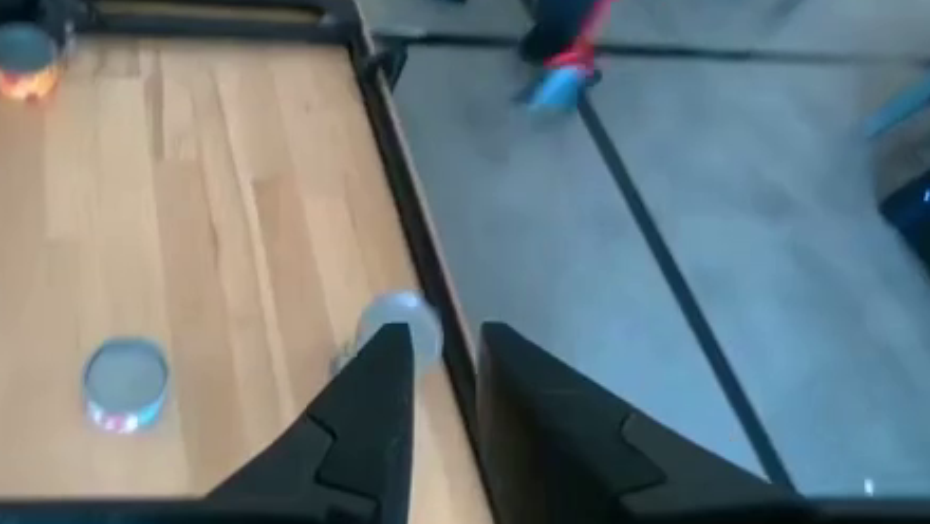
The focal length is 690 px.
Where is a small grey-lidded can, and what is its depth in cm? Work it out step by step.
Location: (127, 364)
Edges: (126, 339), (126, 432)
Size in the image = 432 − 339 = 93 px
Physical size ≈ 7.1 cm
Distance = focal length × physical size ÷ size in the image = 690 × 7.1 ÷ 93 = 52.7 cm
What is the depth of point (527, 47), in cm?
233.4
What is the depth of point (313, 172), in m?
0.721
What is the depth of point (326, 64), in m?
0.813
